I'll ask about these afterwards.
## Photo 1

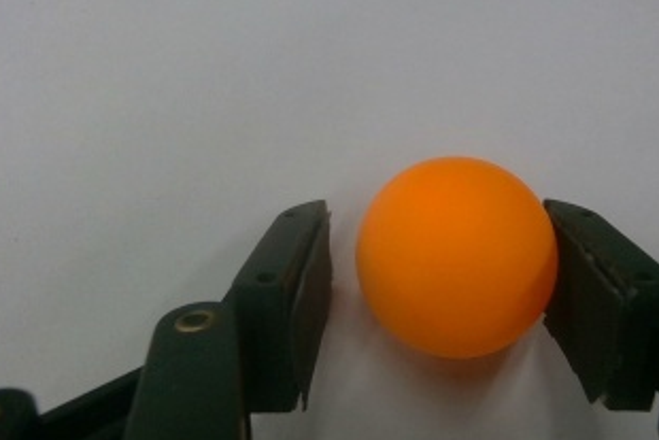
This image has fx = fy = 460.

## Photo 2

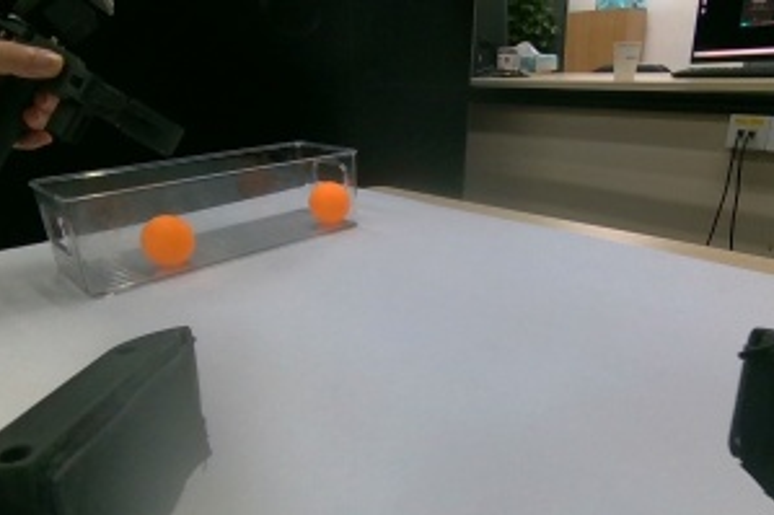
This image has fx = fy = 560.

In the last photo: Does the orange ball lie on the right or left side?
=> left
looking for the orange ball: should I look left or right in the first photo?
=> right
